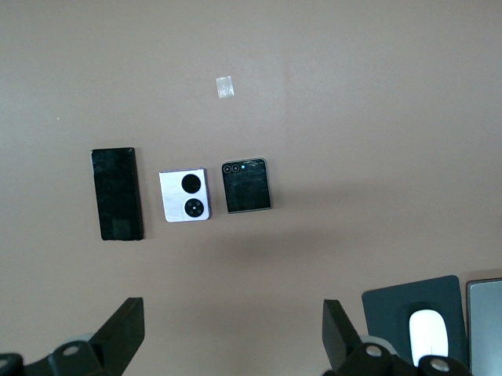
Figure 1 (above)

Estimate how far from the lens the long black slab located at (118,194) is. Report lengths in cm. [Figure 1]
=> 50.0 cm.
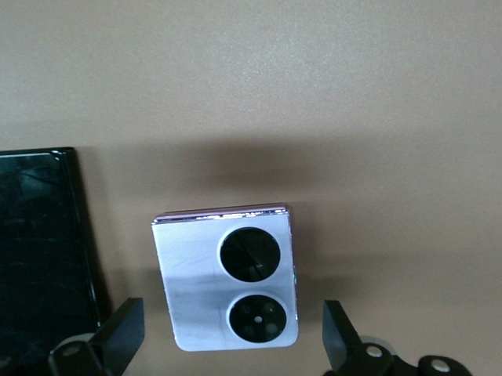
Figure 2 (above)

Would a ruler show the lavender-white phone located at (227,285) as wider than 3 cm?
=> Yes.
